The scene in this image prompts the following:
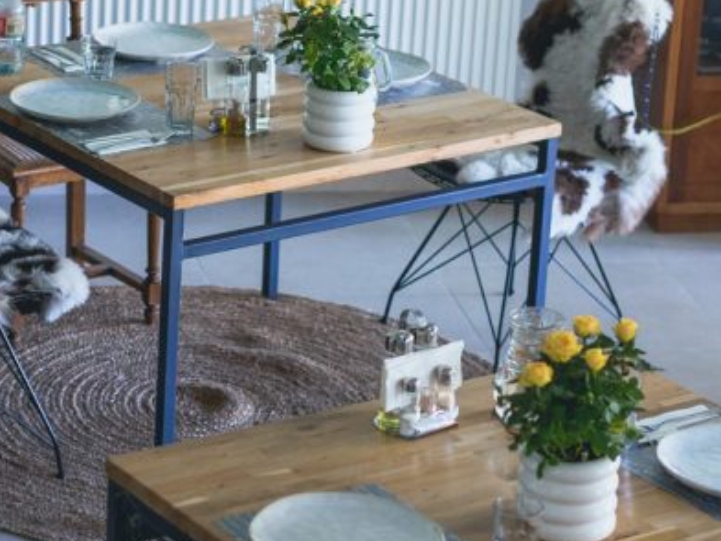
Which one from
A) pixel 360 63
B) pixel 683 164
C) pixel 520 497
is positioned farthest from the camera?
pixel 683 164

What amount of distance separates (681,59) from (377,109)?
1806 millimetres

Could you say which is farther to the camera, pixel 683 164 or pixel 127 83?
pixel 683 164

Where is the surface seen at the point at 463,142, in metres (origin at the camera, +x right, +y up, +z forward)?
(0.22, 0.27, 4.15)

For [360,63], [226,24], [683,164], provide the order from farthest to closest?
[683,164] → [226,24] → [360,63]

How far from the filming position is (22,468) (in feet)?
14.0

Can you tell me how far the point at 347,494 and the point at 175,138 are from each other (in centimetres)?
152

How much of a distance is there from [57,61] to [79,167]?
2.04 ft

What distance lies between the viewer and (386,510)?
2.64m

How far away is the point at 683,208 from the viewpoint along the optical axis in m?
6.06

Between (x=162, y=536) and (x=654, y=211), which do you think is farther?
(x=654, y=211)

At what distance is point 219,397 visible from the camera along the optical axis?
4661mm

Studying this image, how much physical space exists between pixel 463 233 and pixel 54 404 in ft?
4.58

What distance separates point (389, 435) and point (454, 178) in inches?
70.3

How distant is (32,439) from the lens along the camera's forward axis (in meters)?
4.41

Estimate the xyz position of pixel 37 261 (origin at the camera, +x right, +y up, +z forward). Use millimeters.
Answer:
(-675, 19, 4080)

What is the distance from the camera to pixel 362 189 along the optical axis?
6.43 meters

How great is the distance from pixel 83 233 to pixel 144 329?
0.40 meters

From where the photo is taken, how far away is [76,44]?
4597 mm

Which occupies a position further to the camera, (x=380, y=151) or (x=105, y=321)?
(x=105, y=321)

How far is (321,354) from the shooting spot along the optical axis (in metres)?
4.97

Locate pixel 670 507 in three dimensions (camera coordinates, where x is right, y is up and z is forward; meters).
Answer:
(0.43, -0.33, 2.74)

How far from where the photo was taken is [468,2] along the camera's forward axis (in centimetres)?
621
